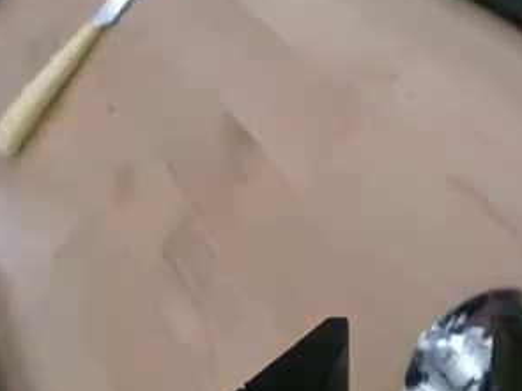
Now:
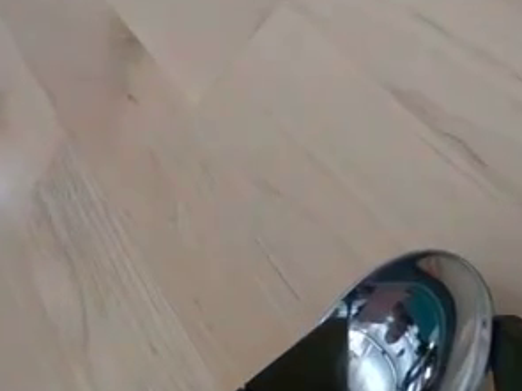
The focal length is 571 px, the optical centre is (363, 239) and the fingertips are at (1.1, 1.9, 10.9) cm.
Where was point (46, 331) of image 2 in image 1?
[177, 352]
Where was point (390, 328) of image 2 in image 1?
[484, 331]
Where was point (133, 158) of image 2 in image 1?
[248, 222]
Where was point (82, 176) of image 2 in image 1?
[204, 234]
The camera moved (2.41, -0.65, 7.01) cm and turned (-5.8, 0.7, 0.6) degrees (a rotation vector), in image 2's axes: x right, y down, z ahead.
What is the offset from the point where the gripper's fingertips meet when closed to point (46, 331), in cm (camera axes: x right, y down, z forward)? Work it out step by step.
In image 1: (177, 352)
Lens distortion: small
With the camera's turn undone = (177, 352) rotated by (5.8, -0.7, -0.6) degrees = (173, 295)
Parallax in x = 173 - 46 = 127 px
Pixels from centre = 173 - 363 = -190 px
Depth = (focal length · move right - pixels from centre · move ahead) / parallax = (571 · 2.41 - (-190) · 7.01) / 127 = (1376.11 - (-1331.9)) / 127 = 2708.01 / 127 = 21.3 cm
Right of the camera ≈ -12.0 cm
Down from the camera ≈ 3.5 cm
From the fingertips = (right, down, depth) - fingertips = (-12.0, 3.5, 21.3) - (1.1, 1.9, 10.9) = (-13.1, 1.6, 10.4) cm
Would the fingertips close on that exact spot? no
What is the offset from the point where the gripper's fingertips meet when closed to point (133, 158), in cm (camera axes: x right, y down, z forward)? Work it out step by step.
In image 1: (248, 222)
Lens distortion: small
With the camera's turn undone = (248, 222) rotated by (5.8, -0.7, -0.6) degrees = (239, 165)
Parallax in x = 239 - 133 = 106 px
Pixels from centre = 239 - 363 = -124 px
Depth = (focal length · move right - pixels from centre · move ahead) / parallax = (571 · 2.41 - (-124) · 7.01) / 106 = (1376.11 - (-869.24)) / 106 = 2245.35 / 106 = 21.2 cm
Right of the camera = (x - centre x) · depth / focal length = (133 - 363) · 21.2 / 571 = -8.5 cm
Down from the camera = (y - centre y) · depth / focal length = (158 - 239) · 21.2 / 571 = -3.0 cm
From the fingertips = (right, down, depth) - fingertips = (-8.5, -3.0, 21.2) - (1.1, 1.9, 10.9) = (-9.6, -4.9, 10.3) cm
Would the fingertips close on that exact spot? no
